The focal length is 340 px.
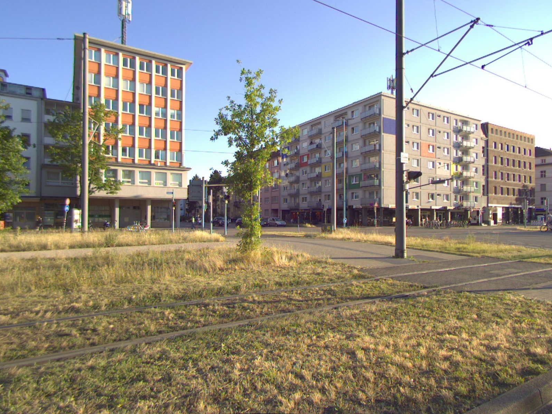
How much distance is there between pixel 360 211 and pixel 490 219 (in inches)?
1304

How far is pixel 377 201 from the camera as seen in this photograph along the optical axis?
183ft

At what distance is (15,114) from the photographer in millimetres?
42507

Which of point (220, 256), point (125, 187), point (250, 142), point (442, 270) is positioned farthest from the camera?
point (125, 187)

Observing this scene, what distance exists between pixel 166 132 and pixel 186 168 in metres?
5.35

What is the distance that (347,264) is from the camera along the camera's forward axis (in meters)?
9.82

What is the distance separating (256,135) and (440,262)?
22.5ft

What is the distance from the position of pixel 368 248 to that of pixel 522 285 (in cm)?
668

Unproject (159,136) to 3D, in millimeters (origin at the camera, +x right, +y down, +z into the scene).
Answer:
(-15940, -9298, 45991)

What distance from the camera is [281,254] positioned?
10.6 m

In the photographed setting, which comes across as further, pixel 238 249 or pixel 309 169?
pixel 309 169

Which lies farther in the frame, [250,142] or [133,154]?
[133,154]

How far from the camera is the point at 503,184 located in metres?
76.7

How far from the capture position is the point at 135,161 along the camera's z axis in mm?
43386

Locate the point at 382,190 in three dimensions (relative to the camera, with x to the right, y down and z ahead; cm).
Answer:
(1719, -253, 5576)

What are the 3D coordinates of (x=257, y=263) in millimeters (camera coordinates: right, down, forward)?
(-512, 1528, 9537)

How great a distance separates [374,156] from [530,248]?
146 ft

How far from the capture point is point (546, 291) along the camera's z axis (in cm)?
666

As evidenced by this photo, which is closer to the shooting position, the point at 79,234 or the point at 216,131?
the point at 216,131

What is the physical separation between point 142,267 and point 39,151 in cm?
4563

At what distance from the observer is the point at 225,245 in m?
12.7

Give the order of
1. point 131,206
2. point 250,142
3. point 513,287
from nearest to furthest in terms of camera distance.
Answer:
point 513,287 < point 250,142 < point 131,206

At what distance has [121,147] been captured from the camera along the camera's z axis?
4781 centimetres
